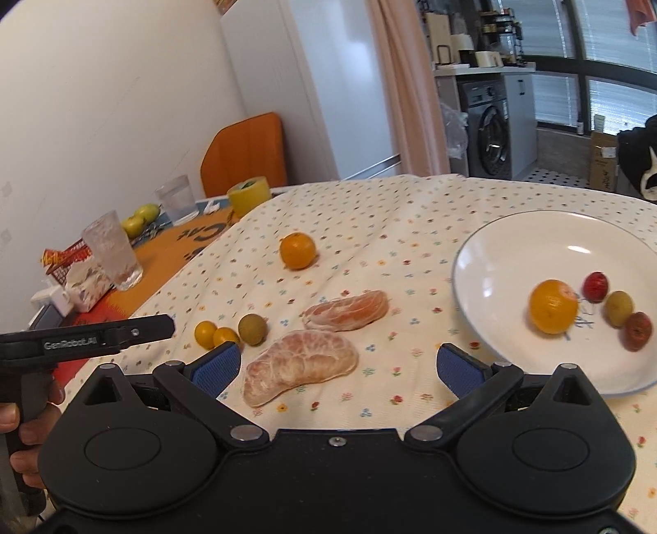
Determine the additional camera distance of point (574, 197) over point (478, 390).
25.6cm

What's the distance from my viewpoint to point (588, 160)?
170.0cm

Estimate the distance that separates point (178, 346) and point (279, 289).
12.2cm

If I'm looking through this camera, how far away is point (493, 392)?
7.0cm

